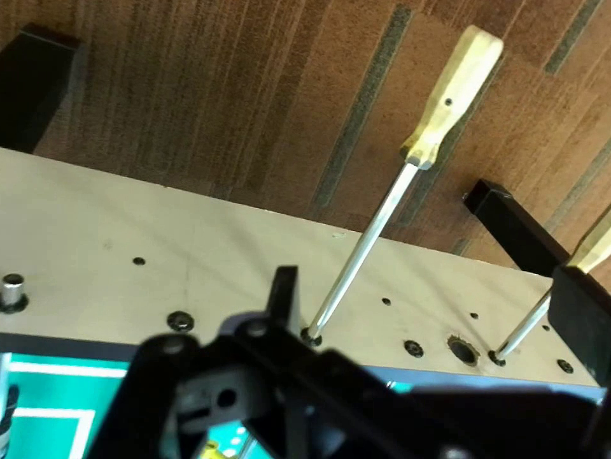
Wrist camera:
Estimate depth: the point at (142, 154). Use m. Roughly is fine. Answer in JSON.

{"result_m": 1.2}

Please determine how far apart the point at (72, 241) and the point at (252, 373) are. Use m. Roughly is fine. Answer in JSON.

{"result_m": 0.5}

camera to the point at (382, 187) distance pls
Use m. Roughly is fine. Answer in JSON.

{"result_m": 1.4}

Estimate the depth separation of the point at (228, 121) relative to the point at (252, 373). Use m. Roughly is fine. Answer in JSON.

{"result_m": 1.1}

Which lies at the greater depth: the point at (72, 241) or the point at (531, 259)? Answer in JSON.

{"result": "point at (531, 259)"}

